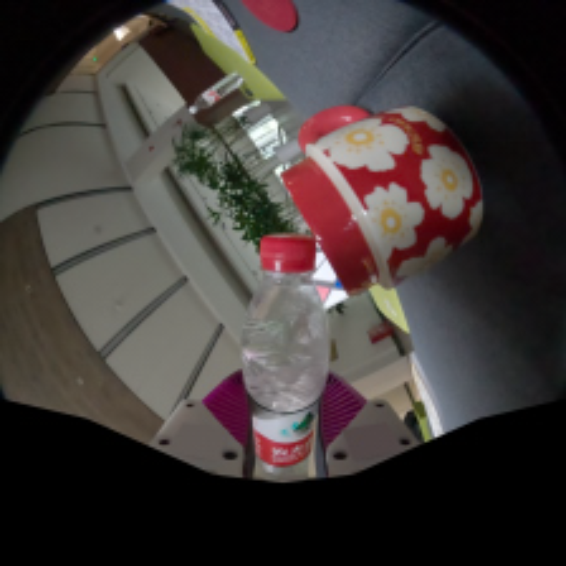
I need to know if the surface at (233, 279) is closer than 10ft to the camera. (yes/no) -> no
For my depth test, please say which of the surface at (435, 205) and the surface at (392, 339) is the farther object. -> the surface at (392, 339)
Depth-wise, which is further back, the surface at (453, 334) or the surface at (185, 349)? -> the surface at (185, 349)
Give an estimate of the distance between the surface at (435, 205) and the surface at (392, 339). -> 17.9ft
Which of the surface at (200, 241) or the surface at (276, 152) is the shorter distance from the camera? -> the surface at (276, 152)
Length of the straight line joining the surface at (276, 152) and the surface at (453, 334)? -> 11.5ft
